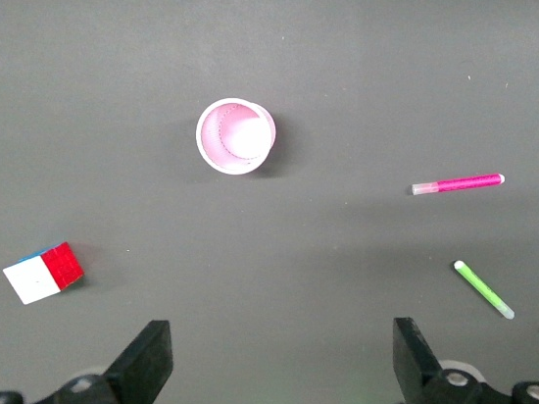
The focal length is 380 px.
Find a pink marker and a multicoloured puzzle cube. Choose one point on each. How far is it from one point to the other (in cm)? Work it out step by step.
Pink marker: at (486, 180), depth ≈ 55.6 cm
Multicoloured puzzle cube: at (46, 272), depth ≈ 53.7 cm
Gap in the image plane ≈ 64.9 cm
Depth gap = 55.6 - 53.7 = 1.9 cm
Total distance = √(gap in the image plane² + depth gap²) = √(64.9² + 1.9²) = 64.9 cm
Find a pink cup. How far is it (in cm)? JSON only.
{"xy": [236, 131], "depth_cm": 54.3}
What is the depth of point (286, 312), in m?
0.616
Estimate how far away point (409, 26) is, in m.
0.511
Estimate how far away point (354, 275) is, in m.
0.599
